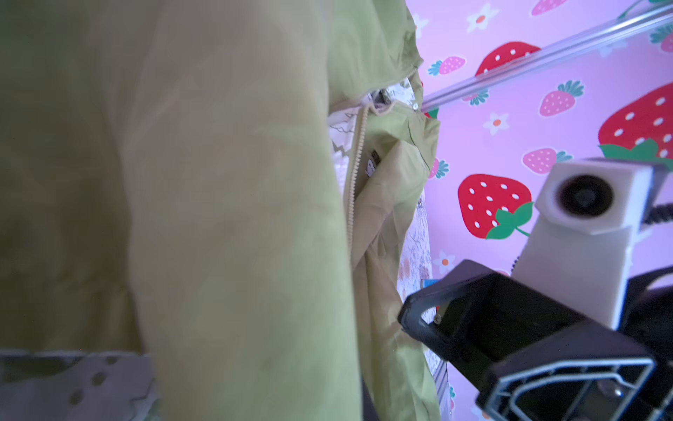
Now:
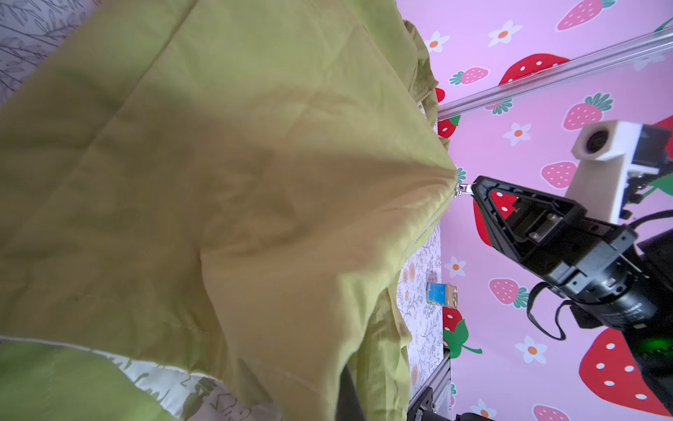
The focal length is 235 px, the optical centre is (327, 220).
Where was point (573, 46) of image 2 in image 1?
[543, 34]
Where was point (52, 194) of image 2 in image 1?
out of view
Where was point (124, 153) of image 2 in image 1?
out of view
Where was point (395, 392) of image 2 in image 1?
[426, 418]
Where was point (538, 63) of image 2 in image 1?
[512, 52]
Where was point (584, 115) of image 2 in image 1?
[558, 102]
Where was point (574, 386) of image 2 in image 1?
hidden
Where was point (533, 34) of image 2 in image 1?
[509, 20]
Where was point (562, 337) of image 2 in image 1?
hidden
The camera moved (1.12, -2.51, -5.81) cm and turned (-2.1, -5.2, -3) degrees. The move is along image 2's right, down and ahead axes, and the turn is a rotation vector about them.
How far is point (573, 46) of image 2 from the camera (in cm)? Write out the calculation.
In image 1: (543, 34)
Lens distortion: small, but non-square pixels can throw off triangulation
Depth ≈ 56.0 cm
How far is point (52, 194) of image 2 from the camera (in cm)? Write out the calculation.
In image 1: out of view, so can't triangulate
Depth ≈ 11.0 cm
